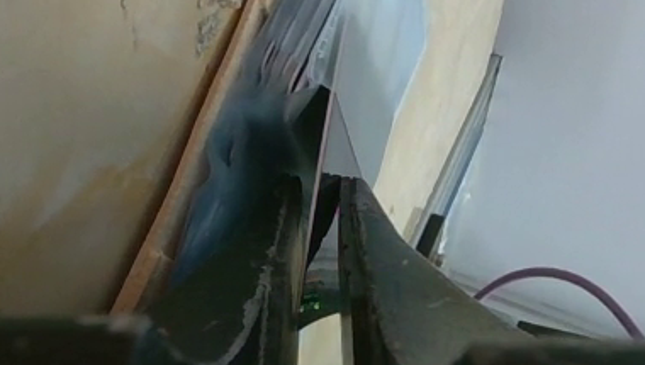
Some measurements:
How far back from the lens is pixel (97, 270)? -> about 4.1 inches
Out of pixel (65, 21) and pixel (321, 75), which one is the farther away? -> pixel (321, 75)
I want to know how far pixel (207, 174) is from the camera. -> about 4.5 inches
Okay, pixel (197, 275) versus pixel (603, 230): which one's closer to the camera? -> pixel (197, 275)
distance camera pixel (94, 306) -> about 4.2 inches
